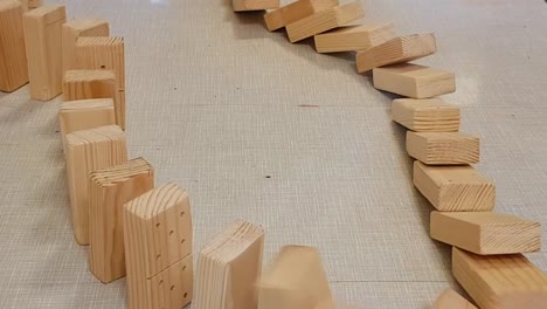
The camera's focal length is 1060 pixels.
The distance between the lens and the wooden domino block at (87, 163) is 1.34 metres.
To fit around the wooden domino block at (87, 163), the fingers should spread 0.08 metres.
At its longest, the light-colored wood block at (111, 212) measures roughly 0.15 metres.
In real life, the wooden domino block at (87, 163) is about 0.15 metres long.
